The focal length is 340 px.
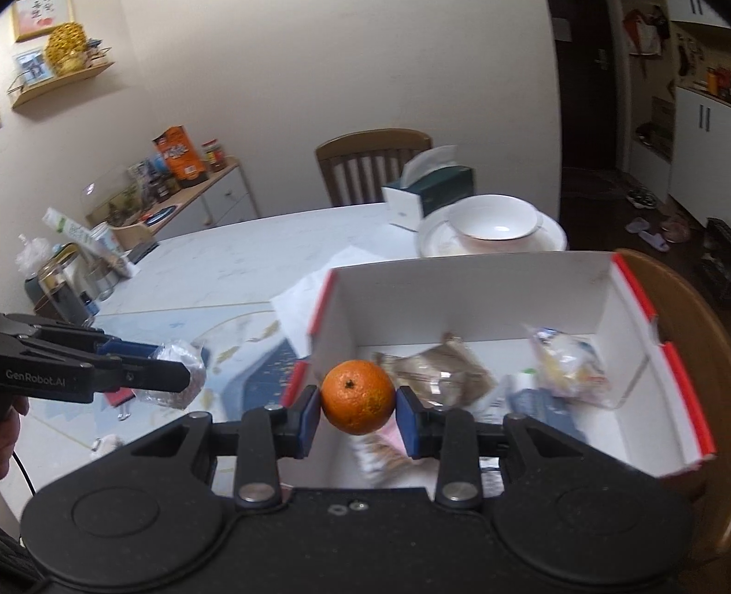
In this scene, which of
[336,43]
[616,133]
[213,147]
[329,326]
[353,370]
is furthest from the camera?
[616,133]

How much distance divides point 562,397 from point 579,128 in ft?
9.48

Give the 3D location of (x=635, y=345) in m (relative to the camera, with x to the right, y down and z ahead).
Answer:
(0.226, 0.037, 0.222)

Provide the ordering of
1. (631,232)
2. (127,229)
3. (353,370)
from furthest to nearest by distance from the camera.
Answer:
1. (631,232)
2. (127,229)
3. (353,370)

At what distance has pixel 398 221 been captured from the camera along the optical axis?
1.913 feet

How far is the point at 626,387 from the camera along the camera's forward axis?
0.765 feet

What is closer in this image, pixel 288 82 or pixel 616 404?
pixel 616 404

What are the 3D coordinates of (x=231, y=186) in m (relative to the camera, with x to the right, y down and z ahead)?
(-0.540, -0.454, 1.281)

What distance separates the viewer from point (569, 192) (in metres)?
2.11

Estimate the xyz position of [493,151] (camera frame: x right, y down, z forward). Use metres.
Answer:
(0.473, -0.544, 1.139)

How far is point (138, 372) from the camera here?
0.14 meters

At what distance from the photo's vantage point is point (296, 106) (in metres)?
1.15

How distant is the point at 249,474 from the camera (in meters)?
0.06

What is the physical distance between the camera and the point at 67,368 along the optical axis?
0.10 meters

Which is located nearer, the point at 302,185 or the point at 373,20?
the point at 373,20

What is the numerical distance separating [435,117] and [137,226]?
3.453ft

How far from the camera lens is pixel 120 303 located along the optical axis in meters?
0.63

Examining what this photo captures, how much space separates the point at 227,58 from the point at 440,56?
0.80 m

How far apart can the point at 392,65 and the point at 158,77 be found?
100.6cm

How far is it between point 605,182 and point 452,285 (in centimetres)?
274.1

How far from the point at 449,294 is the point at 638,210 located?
2439 mm

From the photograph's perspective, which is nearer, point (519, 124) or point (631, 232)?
point (519, 124)

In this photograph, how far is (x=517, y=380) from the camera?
24.7 centimetres
